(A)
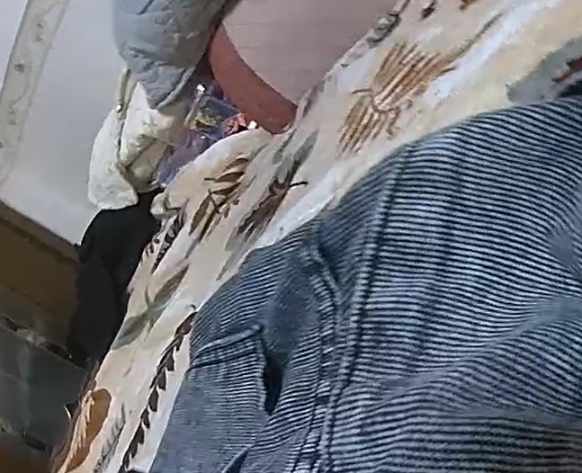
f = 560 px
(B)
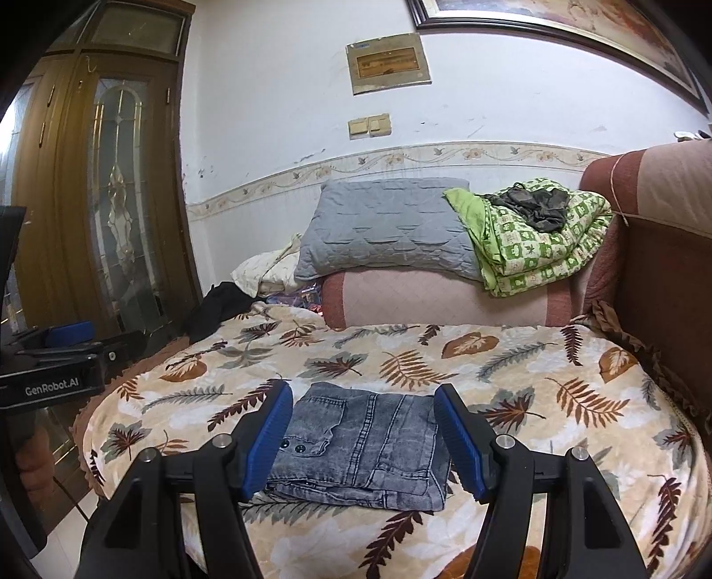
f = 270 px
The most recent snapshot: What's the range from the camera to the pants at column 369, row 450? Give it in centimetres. Approximately 32.2 cm
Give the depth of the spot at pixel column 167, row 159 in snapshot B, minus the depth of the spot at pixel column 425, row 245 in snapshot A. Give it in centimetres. 89.3 cm
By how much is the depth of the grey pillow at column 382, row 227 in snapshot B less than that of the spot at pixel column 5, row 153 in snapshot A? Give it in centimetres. 63.5 cm
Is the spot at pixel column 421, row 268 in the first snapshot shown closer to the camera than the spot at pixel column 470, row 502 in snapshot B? Yes
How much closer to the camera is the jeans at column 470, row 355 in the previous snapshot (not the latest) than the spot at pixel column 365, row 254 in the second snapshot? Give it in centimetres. 69.9 cm
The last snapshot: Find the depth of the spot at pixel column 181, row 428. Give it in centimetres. Approximately 41.2 cm
